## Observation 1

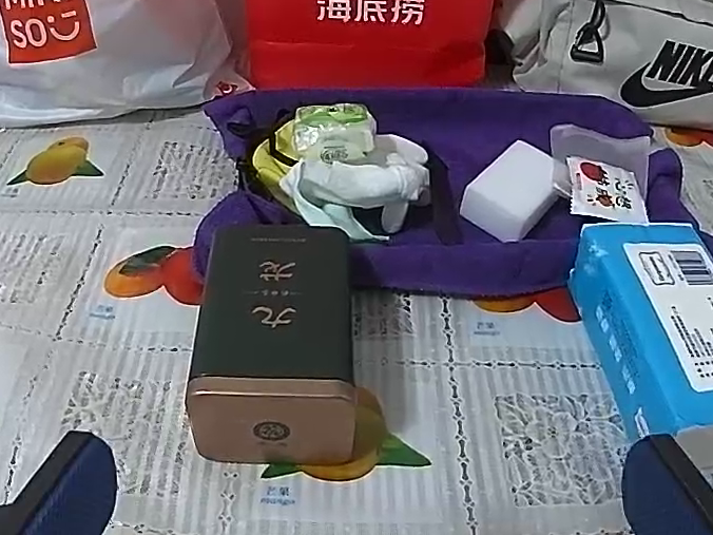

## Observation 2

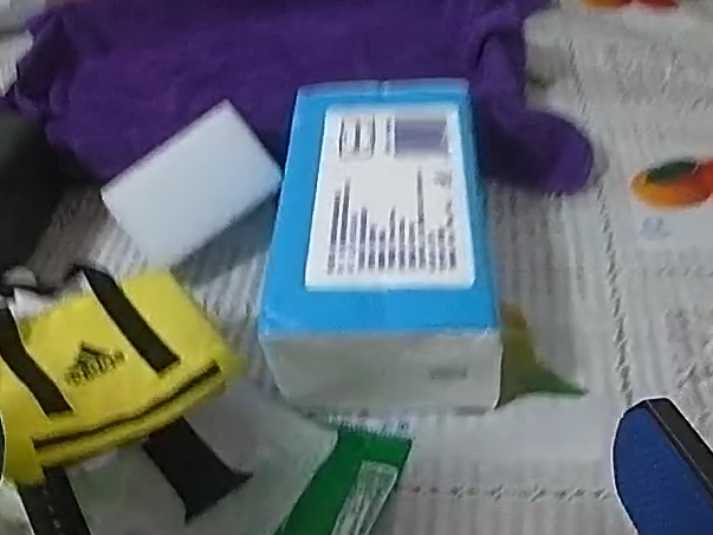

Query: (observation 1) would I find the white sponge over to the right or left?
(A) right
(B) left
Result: A
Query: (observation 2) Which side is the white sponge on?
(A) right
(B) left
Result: B
